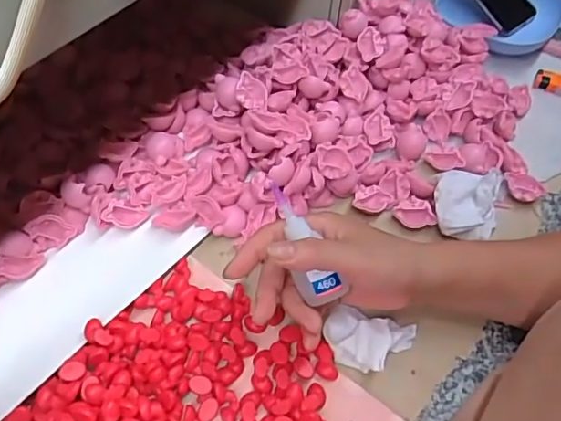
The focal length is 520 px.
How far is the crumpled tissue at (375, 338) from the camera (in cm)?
40.3
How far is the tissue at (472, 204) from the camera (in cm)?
46.4
